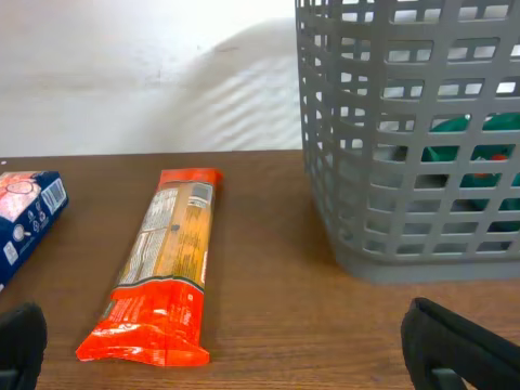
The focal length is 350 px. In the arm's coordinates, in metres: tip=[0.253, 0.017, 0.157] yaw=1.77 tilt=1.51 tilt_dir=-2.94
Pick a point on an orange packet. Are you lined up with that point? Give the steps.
Orange packet: at (146, 332)
Spot straight below the gripper: below the picture
Offset right in the picture ≈ -0.069 m
Offset up in the picture ≈ 0.110 m
Picture right, in the arm's axes = (cos(yaw), sin(yaw)) = (cos(1.77), sin(1.77)) = (-0.198, 0.980)
Picture up, in the arm's axes = (-sin(yaw), cos(yaw)) = (-0.980, -0.198)
Move = offset right × picture right + offset up × picture up = -0.069 × (-0.198, 0.980) + 0.110 × (-0.980, -0.198) = (-0.094, -0.089) m
Goal = tip + move = (0.253, 0.017) + (-0.094, -0.089) = (0.159, -0.072) m
Length of the move = √((-0.094)² + (-0.089)²) = 0.129 m
Lined up (within 0.02 m)? 0.129 ≥ 0.02, so no
